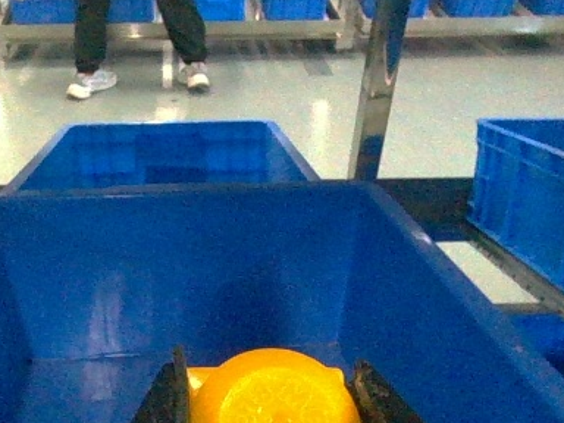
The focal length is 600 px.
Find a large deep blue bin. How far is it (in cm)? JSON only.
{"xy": [87, 156], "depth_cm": 94.4}
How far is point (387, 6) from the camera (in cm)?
79.6
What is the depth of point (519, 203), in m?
0.826
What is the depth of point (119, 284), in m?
0.554
